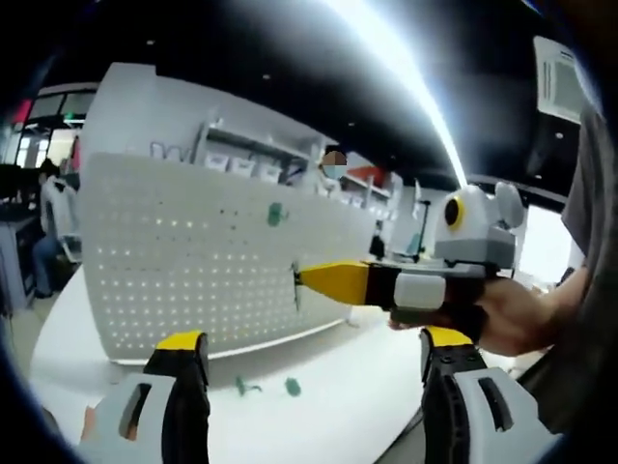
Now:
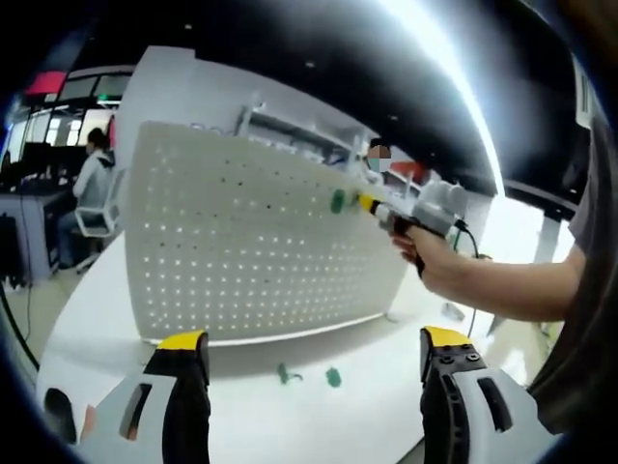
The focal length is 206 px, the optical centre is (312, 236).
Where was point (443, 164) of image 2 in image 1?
[403, 166]
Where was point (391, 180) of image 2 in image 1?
[351, 186]
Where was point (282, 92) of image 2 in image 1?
[240, 106]
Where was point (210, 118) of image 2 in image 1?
[169, 136]
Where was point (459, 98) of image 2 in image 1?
[415, 99]
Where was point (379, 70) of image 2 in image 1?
[334, 77]
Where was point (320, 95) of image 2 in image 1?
[277, 106]
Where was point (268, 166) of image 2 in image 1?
[201, 187]
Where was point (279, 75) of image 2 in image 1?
[237, 89]
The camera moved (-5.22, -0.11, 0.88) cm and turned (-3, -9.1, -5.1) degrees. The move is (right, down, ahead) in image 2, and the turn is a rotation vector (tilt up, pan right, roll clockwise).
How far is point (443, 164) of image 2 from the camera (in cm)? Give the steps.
In image 1: (403, 166)
Lens distortion: too large to triangulate
Depth by eye ≈ 375.9 cm
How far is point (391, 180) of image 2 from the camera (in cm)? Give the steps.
In image 1: (351, 186)
Lens distortion: too large to triangulate
Depth by eye ≈ 364.1 cm
